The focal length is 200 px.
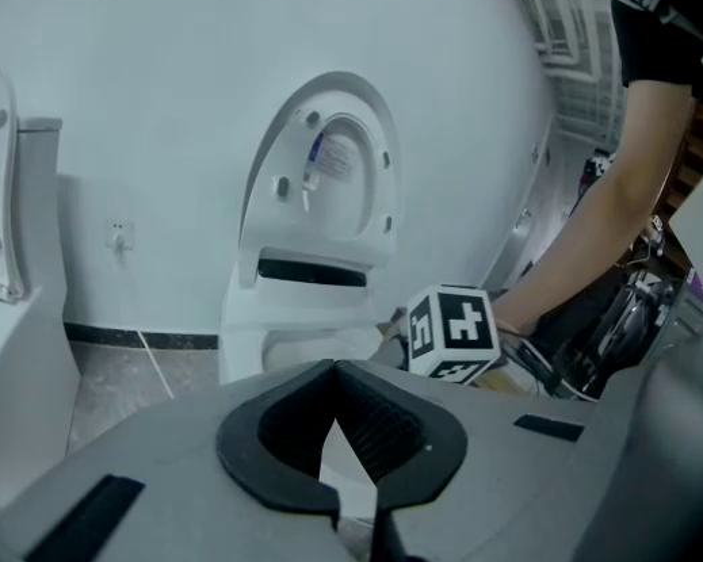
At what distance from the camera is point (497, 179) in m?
1.185

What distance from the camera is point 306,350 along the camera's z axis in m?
0.555

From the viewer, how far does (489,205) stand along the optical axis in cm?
128.2

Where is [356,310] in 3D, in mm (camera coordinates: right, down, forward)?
(15, 82, 563)

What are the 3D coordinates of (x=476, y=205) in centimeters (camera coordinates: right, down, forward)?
(80.6, -46.5, 116.8)

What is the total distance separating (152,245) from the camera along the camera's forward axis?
0.402 m

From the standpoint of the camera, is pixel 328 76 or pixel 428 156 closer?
pixel 328 76

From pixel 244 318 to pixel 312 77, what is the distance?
54.3 centimetres

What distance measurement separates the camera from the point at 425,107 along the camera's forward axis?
0.619m

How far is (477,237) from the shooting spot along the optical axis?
140.0 cm

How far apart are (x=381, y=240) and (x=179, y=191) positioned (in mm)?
541

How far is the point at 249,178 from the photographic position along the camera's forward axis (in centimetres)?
31.0

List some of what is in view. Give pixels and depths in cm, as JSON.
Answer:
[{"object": "toilet", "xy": [295, 309], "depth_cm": 44.9}]

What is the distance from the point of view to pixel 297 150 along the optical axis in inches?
13.76

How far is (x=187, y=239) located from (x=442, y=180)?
41.43 inches

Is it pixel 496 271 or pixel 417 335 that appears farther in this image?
pixel 496 271

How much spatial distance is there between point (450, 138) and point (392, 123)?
0.485 meters

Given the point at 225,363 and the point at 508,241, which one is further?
the point at 508,241
